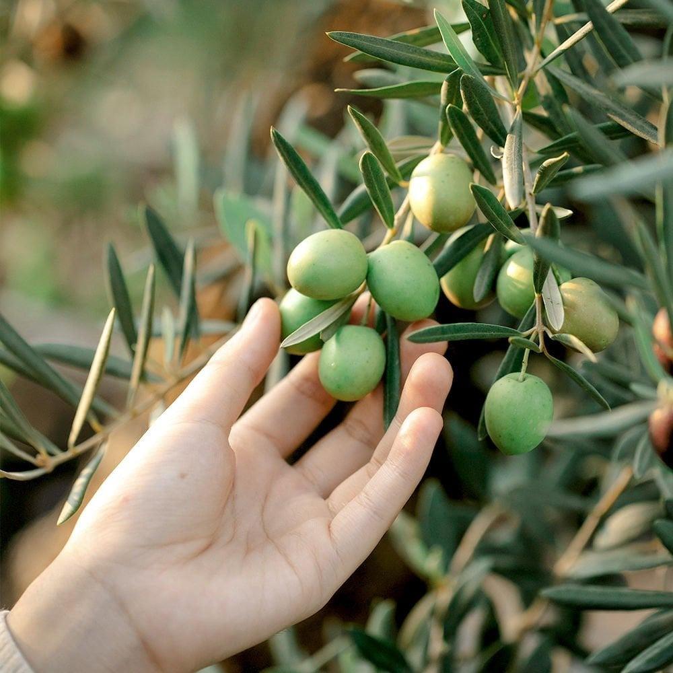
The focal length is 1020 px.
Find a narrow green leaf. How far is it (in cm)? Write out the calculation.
Location: (143, 335)
Opposite edges: (129, 406), (153, 265)
Size in the image = sqrt((153 - 129)**2 + (406 - 265)**2) = 143 px
Real size ~ 5.5 cm
Depth = focal length * real size / size in the image = 1020 * 5.5 / 143 = 39.2 cm
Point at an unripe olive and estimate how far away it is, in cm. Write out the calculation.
Location: (518, 412)
Opposite edges: (509, 455), (527, 373)
Size in the image = sqrt((527 - 509)**2 + (455 - 373)**2) = 84 px
Real size ~ 2.7 cm
Depth = focal length * real size / size in the image = 1020 * 2.7 / 84 = 32.8 cm
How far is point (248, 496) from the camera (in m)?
0.429
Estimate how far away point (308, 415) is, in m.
0.465
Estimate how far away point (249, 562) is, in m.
0.397
